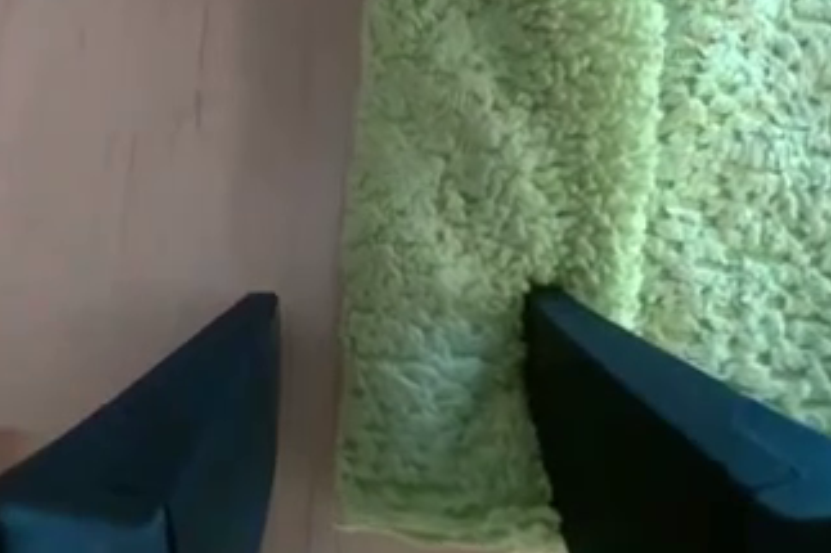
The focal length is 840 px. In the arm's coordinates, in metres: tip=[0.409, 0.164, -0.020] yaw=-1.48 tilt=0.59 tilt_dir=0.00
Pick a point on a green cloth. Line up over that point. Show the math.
Green cloth: at (747, 106)
Spot straight below the gripper: (399, 328)
Offset right in the image ≈ 0.048 m
Offset up in the image ≈ 0.030 m
Image right, in the arm's axes = (cos(yaw), sin(yaw)) = (cos(-1.48), sin(-1.48)) = (0.091, -0.996)
Image up, in the arm's axes = (-sin(yaw), cos(yaw)) = (0.996, 0.091)
Move = offset right × image right + offset up × image up = 0.048 × (0.091, -0.996) + 0.030 × (0.996, 0.091) = (0.034, -0.045) m
New position = tip + move = (0.409, 0.164) + (0.034, -0.045) = (0.443, 0.119) m
Distance to move = √(0.034² + (-0.045)²) = 0.056 m
Lined up to begin with (within 0.02 m)? 0.056 ≥ 0.02, so no
